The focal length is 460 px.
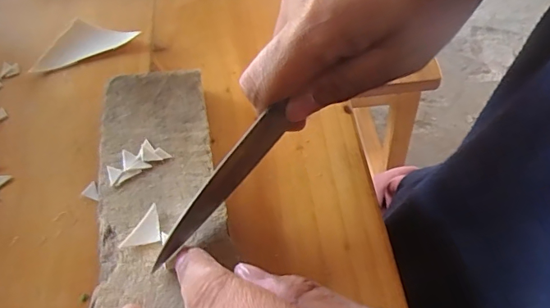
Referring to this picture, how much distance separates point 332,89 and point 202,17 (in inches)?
5.55

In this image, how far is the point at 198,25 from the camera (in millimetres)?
296

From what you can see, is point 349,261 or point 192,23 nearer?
point 349,261

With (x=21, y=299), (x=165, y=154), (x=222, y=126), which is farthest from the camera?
(x=222, y=126)

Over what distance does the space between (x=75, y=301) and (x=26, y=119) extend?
0.370 ft

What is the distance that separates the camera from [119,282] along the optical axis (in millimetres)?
178

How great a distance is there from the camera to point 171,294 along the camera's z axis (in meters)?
0.176

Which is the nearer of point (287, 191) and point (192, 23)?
point (287, 191)

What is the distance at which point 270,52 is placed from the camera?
187mm

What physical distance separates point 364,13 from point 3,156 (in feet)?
0.614

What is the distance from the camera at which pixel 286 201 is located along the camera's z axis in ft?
0.705

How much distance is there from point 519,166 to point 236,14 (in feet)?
0.651

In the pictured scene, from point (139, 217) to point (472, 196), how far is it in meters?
0.146

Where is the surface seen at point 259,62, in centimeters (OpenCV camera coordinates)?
(-0.6, -3.8, 19.0)

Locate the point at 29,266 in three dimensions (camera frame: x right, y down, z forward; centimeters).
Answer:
(-10.4, 4.8, 19.5)

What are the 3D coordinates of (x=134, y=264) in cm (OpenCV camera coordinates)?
(-5.6, 4.4, 18.3)

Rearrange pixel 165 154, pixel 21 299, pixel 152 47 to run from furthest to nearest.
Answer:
pixel 152 47 > pixel 165 154 > pixel 21 299

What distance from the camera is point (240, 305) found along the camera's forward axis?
5.14 inches

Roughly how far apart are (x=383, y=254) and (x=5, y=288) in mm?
159

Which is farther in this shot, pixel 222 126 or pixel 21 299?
pixel 222 126

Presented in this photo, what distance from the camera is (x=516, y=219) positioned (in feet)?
0.616

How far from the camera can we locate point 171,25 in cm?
29.3

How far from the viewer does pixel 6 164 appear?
227mm
